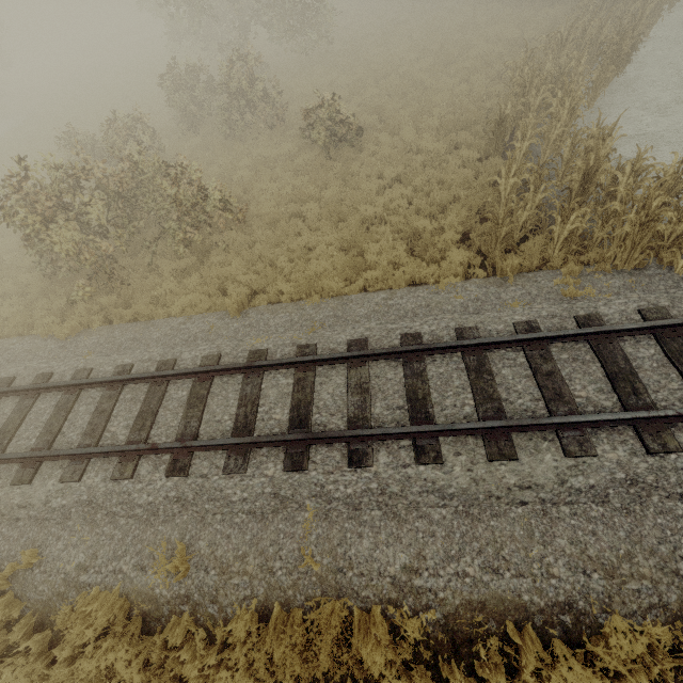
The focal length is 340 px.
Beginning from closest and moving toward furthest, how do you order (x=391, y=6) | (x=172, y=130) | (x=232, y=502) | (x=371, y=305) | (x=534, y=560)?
(x=534, y=560) < (x=232, y=502) < (x=371, y=305) < (x=172, y=130) < (x=391, y=6)

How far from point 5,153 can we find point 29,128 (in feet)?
15.0

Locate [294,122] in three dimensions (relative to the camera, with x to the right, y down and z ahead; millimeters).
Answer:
(-2144, -9899, 15414)

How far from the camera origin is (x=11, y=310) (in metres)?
10.3

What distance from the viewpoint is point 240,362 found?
23.0ft

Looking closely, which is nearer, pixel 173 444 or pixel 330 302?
pixel 173 444

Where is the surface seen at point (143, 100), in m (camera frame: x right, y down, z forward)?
(-13.31, -16.19, 22.97)

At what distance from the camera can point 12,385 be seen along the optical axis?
25.8ft

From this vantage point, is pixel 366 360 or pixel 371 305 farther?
pixel 371 305

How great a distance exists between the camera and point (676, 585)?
395 cm

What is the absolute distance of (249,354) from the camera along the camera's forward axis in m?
7.01

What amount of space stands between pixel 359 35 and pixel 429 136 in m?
17.6

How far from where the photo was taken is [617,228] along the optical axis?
6578 millimetres

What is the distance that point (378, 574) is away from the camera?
14.9 feet

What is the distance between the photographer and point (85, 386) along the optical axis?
7293mm

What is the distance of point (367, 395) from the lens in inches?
233

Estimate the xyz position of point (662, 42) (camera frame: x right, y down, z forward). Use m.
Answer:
(13.81, -12.90, 14.71)

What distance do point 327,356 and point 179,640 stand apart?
4.59 metres

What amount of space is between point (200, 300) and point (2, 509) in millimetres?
5577

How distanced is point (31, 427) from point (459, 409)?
8.41 m

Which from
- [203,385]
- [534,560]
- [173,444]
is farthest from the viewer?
[203,385]

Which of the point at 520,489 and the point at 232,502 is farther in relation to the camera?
the point at 232,502
